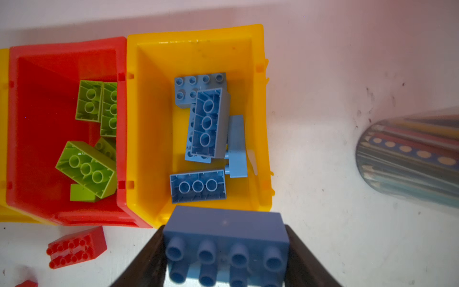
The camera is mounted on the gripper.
Input: Which way, left or right, should the red lego @ [79, 247] be dragged across the image to reach the stray blue brick @ [199, 185]?
Output: right
Input: Looking from the stray blue brick @ [199, 185] in the image, is the red lego @ [79, 247] up or down?
Output: down
